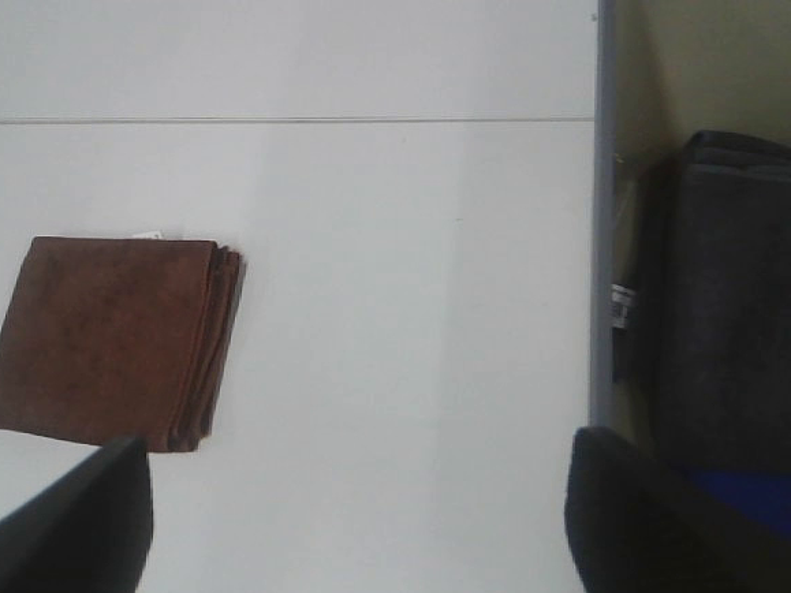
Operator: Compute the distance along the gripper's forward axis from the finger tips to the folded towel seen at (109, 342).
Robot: around 13.6 inches
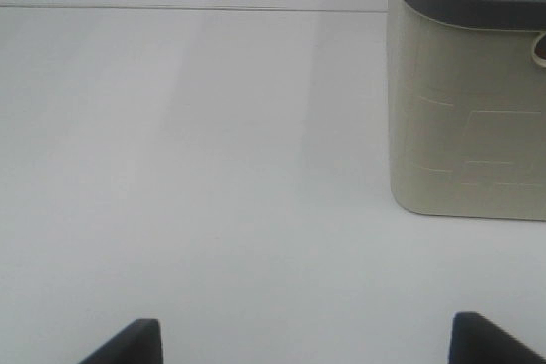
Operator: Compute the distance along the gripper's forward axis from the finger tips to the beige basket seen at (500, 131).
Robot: around 10.2 inches
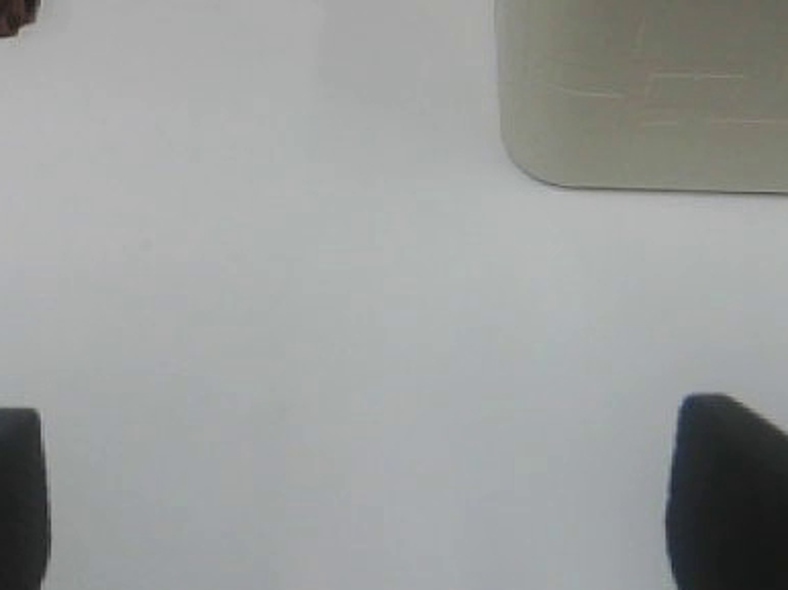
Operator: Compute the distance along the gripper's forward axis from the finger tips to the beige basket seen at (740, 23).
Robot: around 10.5 inches
